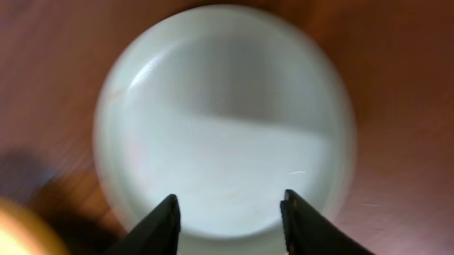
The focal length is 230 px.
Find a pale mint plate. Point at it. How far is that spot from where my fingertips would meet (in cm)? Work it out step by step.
Where the fingertips would meet: at (224, 210), depth ≈ 9.5 cm
Pale mint plate: at (227, 121), depth ≈ 17.3 cm
Ahead = object depth − fingertip depth = 17.3 − 9.5 = 7.8 cm
Right of the fingertips ≈ 0.2 cm
Down from the fingertips ≈ -3.9 cm
Straight-line distance = √(ahead² + right² + down²) = √(7.8² + 0.2² + (-3.9)²) = 8.7 cm
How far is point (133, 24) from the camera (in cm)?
19.6
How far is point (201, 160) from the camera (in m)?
0.18
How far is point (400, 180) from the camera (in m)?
0.14
